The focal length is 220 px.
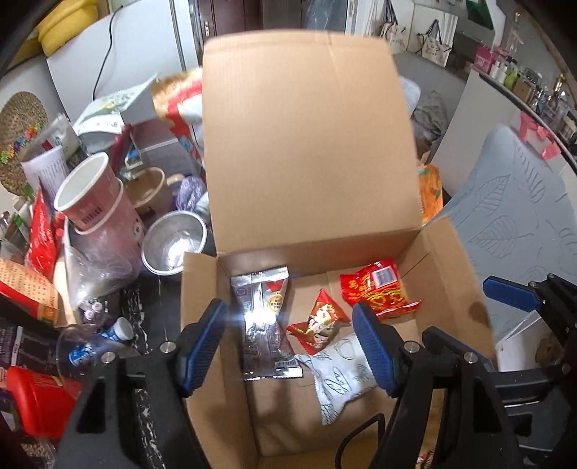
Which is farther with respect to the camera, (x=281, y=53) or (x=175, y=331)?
(x=175, y=331)

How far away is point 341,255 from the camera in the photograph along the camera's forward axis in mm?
251

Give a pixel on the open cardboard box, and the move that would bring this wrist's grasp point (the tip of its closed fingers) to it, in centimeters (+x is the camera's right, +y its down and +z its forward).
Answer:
(309, 144), offset (2.2, -12.9, 6.5)

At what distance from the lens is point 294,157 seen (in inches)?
7.77

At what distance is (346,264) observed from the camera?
0.280 meters

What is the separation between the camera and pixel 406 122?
0.199 m

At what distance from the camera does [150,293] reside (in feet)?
0.910

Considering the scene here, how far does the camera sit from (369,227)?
22.0 cm

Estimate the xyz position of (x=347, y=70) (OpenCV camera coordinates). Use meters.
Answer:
(0.066, -0.191, 0.182)

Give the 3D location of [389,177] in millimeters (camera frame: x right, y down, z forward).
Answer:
(108, -70, 210)

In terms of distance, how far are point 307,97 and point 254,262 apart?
7.13 inches

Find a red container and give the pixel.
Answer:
(39,404)

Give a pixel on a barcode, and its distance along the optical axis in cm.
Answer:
(384,276), 27.2 cm

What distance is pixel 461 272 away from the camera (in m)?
0.174

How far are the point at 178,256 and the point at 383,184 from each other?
28.1cm

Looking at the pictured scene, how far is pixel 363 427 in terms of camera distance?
18.7cm

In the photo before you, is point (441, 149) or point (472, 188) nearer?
point (472, 188)

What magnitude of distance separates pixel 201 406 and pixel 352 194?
9.03 inches

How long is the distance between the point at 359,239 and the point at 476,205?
1.294 ft

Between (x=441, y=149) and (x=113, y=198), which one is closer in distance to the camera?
(x=113, y=198)

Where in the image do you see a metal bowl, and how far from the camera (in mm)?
(175, 245), 297 mm
